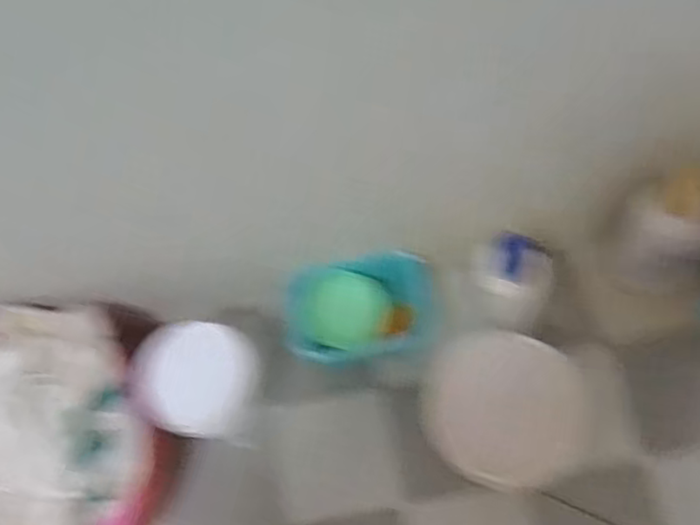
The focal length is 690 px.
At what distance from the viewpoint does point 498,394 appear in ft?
2.483

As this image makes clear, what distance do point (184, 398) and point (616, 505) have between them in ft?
1.736

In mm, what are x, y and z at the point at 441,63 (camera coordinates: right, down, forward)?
(143, -312, 1078)

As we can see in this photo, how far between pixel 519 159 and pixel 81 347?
707mm

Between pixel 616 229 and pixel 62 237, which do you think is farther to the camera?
pixel 616 229

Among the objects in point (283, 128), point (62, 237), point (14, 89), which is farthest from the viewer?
point (283, 128)

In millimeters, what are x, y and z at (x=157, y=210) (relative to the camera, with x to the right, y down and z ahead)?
(-242, -65, 879)

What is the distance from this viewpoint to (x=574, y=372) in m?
0.780

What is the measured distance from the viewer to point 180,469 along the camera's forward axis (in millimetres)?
901

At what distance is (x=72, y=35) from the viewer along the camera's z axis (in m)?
0.730

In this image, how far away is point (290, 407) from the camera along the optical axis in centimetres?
93.7

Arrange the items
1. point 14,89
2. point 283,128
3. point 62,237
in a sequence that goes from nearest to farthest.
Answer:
point 14,89
point 62,237
point 283,128

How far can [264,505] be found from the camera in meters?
0.899

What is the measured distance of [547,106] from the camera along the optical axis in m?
1.091

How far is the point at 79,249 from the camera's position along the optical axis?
0.822m

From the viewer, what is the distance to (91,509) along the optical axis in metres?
0.783

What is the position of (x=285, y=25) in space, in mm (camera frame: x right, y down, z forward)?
(-90, -332, 969)

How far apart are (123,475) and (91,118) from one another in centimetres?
40.2

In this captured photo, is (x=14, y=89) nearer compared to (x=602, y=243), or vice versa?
(x=14, y=89)

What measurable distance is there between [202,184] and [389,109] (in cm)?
32.6

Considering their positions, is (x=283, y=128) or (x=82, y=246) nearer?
(x=82, y=246)

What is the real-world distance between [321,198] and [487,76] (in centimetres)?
33.0

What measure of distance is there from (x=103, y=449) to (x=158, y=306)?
0.202 m
